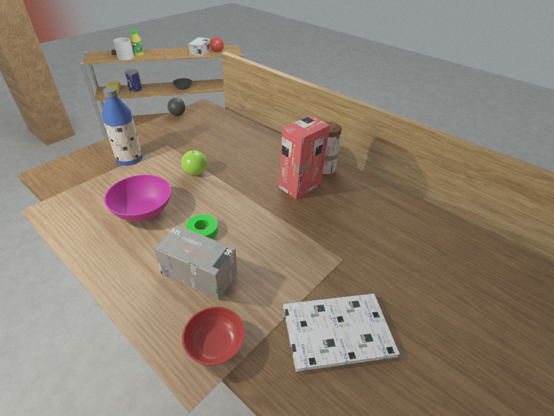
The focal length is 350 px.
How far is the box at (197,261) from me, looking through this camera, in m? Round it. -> From where the picture was taken, the box at (197,261) is about 0.62 meters away.
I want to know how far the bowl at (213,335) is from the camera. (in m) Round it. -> The camera is separated from the bowl at (213,335) by 0.60 meters.
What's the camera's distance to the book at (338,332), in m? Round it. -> Relative to the camera, the book at (338,332) sits at a depth of 0.61 meters.
